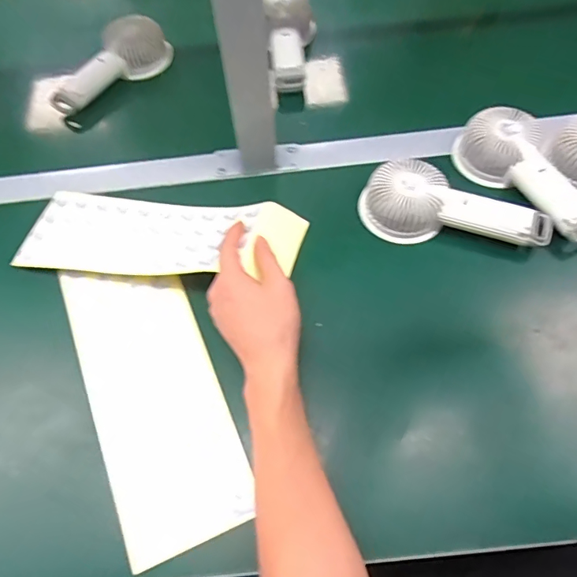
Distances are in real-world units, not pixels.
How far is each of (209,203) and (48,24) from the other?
1.892ft

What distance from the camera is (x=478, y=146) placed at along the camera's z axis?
0.50m

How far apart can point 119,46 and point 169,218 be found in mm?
279

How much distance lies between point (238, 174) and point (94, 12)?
0.52m

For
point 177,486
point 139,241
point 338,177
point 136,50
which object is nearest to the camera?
point 177,486

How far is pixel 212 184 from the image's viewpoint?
53.3 centimetres

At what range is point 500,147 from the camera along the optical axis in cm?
49.1

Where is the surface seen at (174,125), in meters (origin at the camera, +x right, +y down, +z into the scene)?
(-0.158, -0.226, 0.636)

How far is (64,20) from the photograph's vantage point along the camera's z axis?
0.81 metres

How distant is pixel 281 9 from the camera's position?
0.63m

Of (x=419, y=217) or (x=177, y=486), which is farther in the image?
(x=419, y=217)

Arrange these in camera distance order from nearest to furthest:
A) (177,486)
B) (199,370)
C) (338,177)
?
(177,486), (199,370), (338,177)

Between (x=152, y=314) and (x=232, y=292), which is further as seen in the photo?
(x=152, y=314)

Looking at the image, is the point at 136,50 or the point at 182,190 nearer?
the point at 182,190

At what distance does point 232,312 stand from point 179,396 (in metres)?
0.10

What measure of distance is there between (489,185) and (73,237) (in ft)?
1.49

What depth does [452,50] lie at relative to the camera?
725 millimetres

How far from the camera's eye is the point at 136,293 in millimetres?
458

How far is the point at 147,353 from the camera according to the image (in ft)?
1.43

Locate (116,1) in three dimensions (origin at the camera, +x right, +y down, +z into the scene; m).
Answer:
(-0.296, -0.491, 0.791)

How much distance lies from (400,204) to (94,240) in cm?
31.8

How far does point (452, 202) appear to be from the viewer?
0.46 metres

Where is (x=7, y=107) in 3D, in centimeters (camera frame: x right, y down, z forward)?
(-45.1, -29.0, 73.0)
